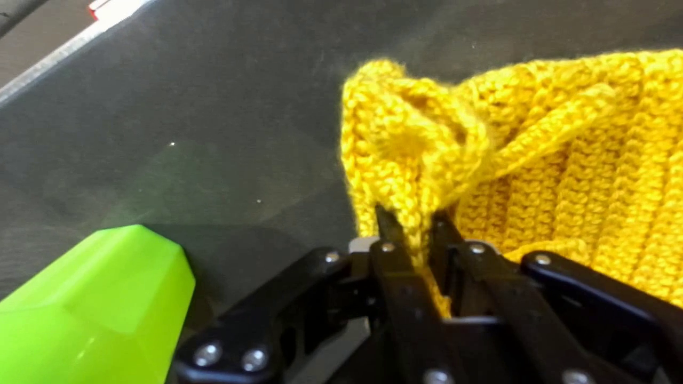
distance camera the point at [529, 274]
11.9 cm

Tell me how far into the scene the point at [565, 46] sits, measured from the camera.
18.0 cm

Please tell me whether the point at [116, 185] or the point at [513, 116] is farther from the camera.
the point at [116, 185]

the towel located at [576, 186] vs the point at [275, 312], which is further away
the towel located at [576, 186]

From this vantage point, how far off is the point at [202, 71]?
18.2 cm

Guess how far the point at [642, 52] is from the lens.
18.2 cm

